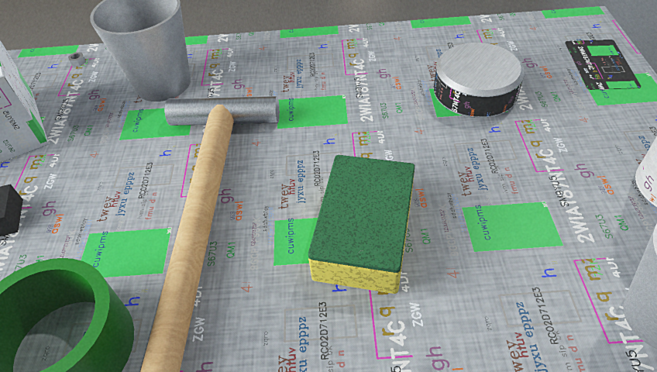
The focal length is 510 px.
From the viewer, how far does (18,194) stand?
46.1cm

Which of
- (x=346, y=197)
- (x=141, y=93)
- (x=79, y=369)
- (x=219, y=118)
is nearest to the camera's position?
(x=79, y=369)

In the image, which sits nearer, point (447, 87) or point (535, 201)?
point (535, 201)

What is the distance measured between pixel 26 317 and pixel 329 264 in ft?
0.742

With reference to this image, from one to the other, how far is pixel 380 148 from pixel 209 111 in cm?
17.1

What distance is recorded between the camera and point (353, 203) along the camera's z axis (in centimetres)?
39.7

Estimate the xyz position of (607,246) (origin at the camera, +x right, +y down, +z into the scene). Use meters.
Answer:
(0.219, 0.047, 0.403)

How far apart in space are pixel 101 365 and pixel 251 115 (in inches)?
10.25

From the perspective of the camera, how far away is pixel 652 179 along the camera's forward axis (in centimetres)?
41.1

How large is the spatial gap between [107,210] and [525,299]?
356 millimetres

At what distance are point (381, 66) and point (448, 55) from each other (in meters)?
0.081

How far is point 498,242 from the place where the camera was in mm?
410

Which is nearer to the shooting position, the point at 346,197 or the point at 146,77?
the point at 346,197

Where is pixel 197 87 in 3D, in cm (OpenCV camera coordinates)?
(-14.5, -10.9, 56.3)

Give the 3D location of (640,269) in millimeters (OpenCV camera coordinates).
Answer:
(203, 54, 333)

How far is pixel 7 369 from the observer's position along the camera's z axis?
1.165ft

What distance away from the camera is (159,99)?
1.797ft

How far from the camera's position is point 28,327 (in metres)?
0.380

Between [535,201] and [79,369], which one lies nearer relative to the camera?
[79,369]

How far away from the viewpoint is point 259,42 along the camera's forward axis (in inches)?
24.13

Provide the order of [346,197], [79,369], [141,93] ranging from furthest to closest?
[141,93], [346,197], [79,369]

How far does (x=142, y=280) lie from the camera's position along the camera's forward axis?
1.329 ft

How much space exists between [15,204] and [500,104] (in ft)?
1.489
